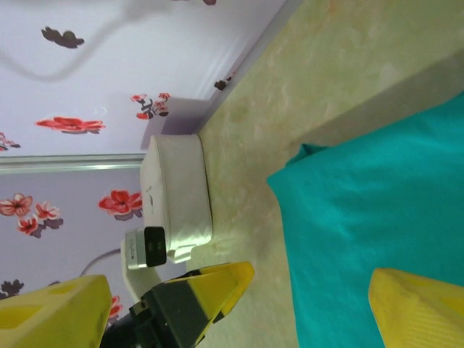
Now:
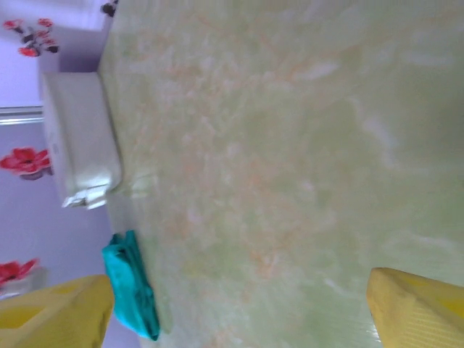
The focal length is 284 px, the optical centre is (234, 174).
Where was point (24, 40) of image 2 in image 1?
[142, 108]
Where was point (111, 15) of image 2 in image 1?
[221, 89]
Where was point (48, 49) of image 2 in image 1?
[159, 114]
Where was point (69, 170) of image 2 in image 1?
[166, 231]
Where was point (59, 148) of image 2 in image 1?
[156, 204]
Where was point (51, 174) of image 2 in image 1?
[140, 216]
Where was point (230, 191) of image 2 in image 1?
hidden
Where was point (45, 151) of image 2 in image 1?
[137, 194]
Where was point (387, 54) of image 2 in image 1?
out of view
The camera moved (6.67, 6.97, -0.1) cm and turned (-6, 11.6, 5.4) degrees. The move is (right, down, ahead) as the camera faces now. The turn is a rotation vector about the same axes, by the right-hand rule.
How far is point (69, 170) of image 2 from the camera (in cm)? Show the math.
In image 1: (166, 231)
Lens distortion: small
Without the rotation = (166, 231) rotated by (6, -11.6, -5.4) degrees = (108, 213)
Parallax in y = 213 − 170 = 43 px
Pixels from centre = 213 − 174 = 39 px
Depth = (focal length × move down − pixels from centre × move ahead) / parallax = (284 × 6.97 − 39 × (-0.1)) / 43 = (1979.48 − (-3.9)) / 43 = 1983.38 / 43 = 46.1 cm
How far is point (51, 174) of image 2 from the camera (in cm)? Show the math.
In image 1: (140, 216)
Lens distortion: small
Without the rotation = (140, 216) rotated by (6, -11.6, -5.4) degrees = (76, 201)
Parallax in y = 201 − 174 = 27 px
Pixels from centre = 201 − 174 = 27 px
Depth = (focal length × move down − pixels from centre × move ahead) / parallax = (284 × 6.97 − 27 × (-0.1)) / 27 = (1979.48 − (-2.7)) / 27 = 1982.18 / 27 = 73.4 cm
